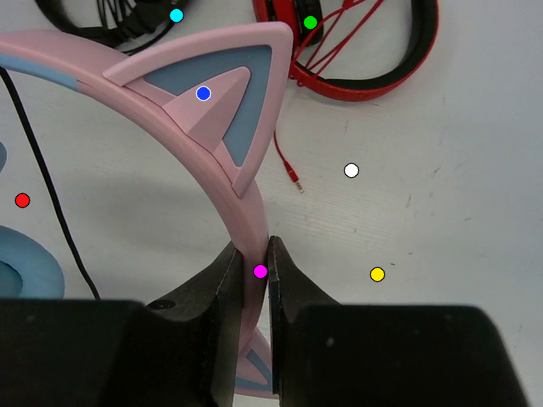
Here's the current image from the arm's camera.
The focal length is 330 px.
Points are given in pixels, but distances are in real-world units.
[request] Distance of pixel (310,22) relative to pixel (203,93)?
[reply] 251 mm
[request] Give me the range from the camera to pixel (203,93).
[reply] 102 mm
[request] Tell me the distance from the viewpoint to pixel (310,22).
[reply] 304 mm
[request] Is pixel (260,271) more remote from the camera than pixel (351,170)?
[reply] no
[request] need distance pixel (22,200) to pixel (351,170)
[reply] 372 mm
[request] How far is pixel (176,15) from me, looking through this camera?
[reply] 378 mm
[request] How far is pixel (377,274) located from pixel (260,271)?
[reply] 250 mm
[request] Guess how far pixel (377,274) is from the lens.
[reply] 347 mm
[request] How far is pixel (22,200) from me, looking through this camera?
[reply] 374 mm
